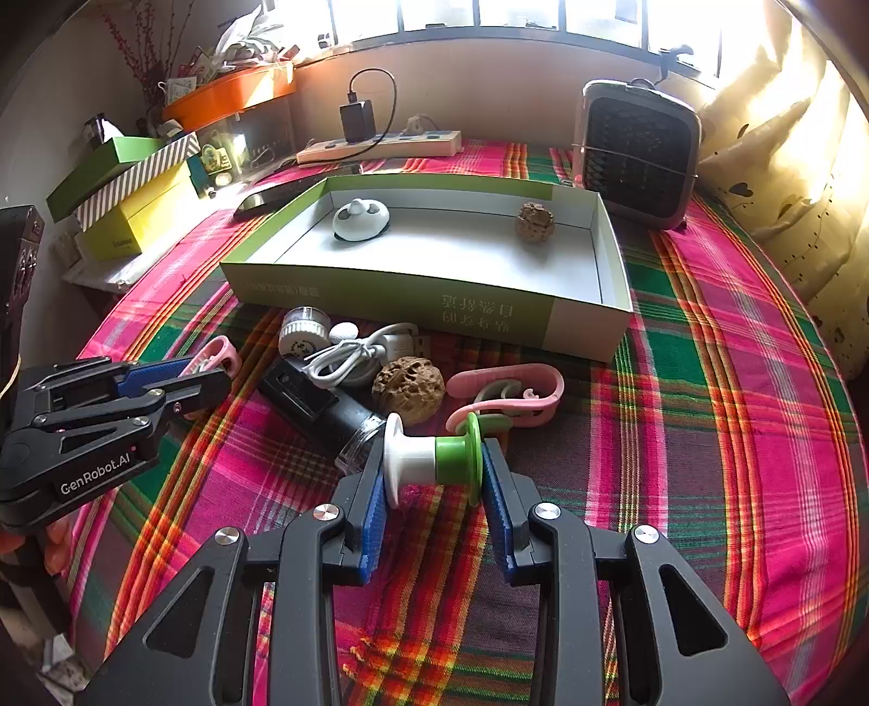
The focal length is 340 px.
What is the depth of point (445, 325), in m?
0.17
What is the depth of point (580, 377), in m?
0.15
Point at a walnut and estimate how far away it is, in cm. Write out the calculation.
Location: (408, 385)
Endpoints: (377, 374), (440, 403)
Apparent size = sqrt((440 - 377)^2 + (403 - 374)^2) = 69 px
Real size ≈ 2.7 cm
Distance = focal length * real size / apparent size = 340 * 2.7 / 69 = 13.3 cm
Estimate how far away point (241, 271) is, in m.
0.18
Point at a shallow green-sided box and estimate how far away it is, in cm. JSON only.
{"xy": [451, 265], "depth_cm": 21.0}
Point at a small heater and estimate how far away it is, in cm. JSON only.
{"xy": [638, 138], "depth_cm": 19.0}
